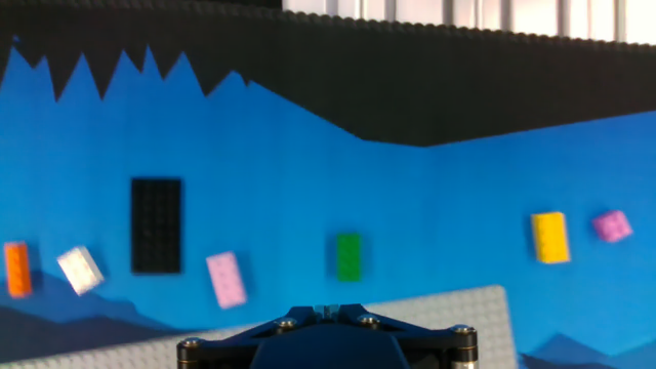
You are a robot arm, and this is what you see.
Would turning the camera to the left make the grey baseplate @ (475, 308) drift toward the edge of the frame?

Yes

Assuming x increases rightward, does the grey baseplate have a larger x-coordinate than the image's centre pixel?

Yes

